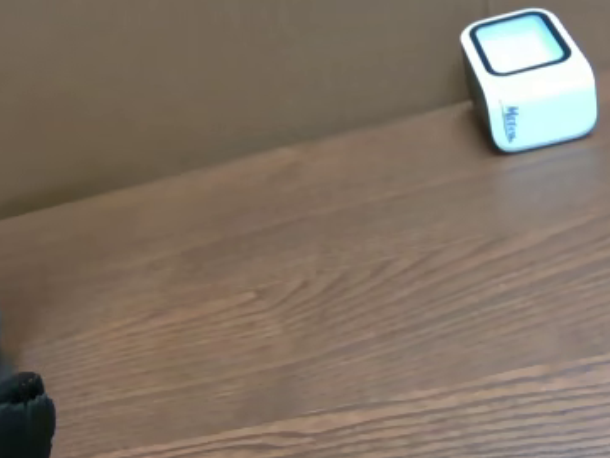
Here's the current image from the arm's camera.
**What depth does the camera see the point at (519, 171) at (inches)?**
17.7 in

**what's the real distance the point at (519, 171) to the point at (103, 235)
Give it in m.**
0.406 m

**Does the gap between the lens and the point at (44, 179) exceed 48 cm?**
Yes

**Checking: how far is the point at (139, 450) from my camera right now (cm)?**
31.9 cm

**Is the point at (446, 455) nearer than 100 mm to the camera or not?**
No

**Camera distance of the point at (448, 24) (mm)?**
563 mm

